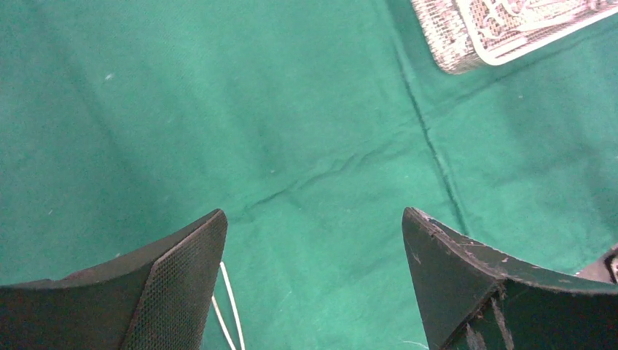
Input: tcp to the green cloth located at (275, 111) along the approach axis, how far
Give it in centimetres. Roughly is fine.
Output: 17 centimetres.
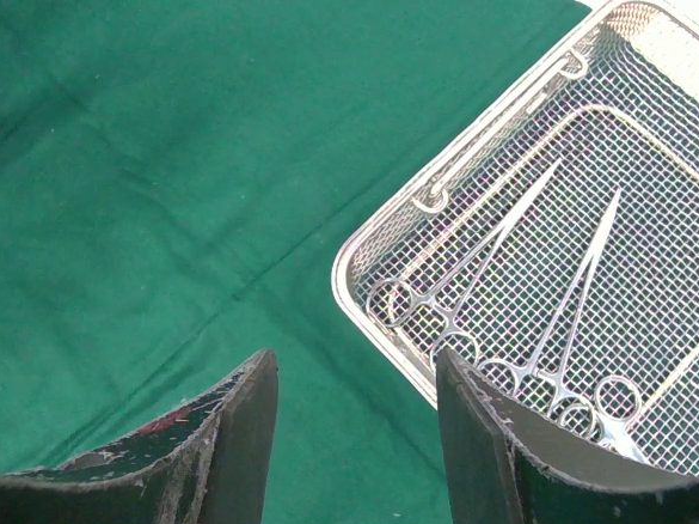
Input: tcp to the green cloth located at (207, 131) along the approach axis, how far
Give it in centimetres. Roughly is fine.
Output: 22 centimetres.
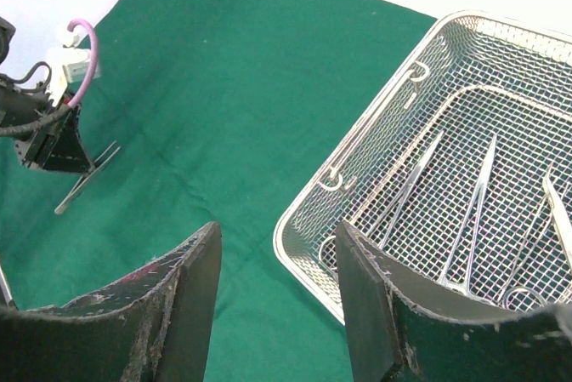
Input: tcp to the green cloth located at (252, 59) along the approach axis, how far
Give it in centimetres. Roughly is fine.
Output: 34 centimetres.
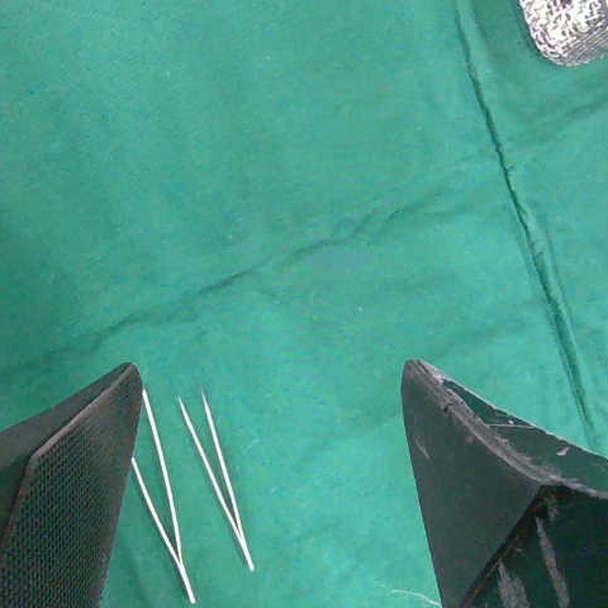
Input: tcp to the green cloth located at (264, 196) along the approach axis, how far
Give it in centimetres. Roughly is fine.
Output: 17 centimetres.
